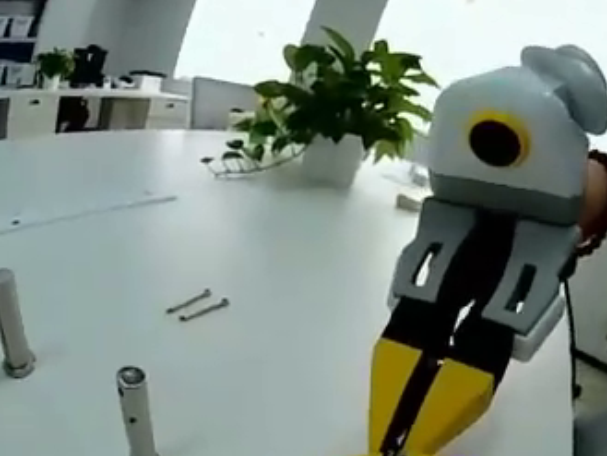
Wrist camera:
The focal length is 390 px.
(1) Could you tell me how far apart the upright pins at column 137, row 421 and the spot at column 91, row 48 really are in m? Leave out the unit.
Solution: 4.055
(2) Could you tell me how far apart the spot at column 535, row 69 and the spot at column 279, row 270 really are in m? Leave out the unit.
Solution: 0.324
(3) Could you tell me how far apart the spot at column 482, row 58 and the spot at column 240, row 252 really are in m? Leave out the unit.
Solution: 2.394
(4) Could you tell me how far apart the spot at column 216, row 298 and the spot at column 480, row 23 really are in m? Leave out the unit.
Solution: 2.614
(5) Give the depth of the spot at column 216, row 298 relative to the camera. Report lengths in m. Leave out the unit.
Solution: 0.337
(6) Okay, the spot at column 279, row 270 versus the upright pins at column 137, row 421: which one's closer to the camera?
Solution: upright pins at column 137, row 421
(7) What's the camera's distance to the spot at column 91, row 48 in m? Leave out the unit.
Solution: 3.112
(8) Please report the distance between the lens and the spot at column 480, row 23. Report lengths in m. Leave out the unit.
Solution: 2.157
